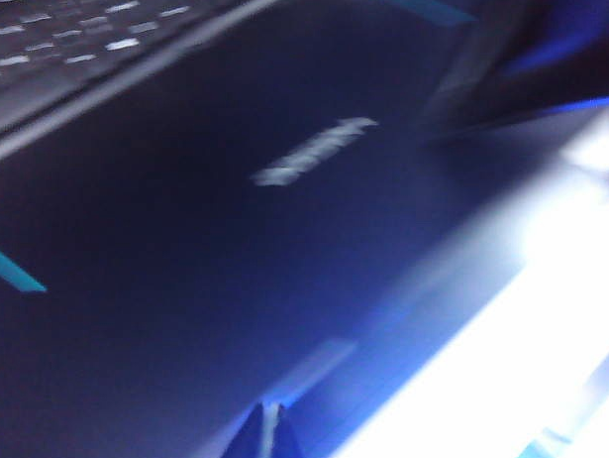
1. Kindly provide the distance between the spot at (x=203, y=59) and the spot at (x=92, y=260). (in mm) A rough figure will do.
around 146 millimetres
2. For this image, is the camera closer to the spot at (x=92, y=260) or not, when compared with the spot at (x=258, y=34)? True or false?
true
3. Tell me the distance between the camera and the spot at (x=203, y=59). (in mm) A rough figure will do.
around 294 millimetres
4. Work out how far the spot at (x=251, y=433) is from the camera's viewpoint. (in mm) A rough figure will do.
around 85 millimetres
5. Let me know the depth of the spot at (x=216, y=64). (in mm) A rough figure will do.
around 291 millimetres
6. need distance the spot at (x=418, y=59) to the spot at (x=258, y=34)
(in mm) A rough figure will do.
around 109 millimetres
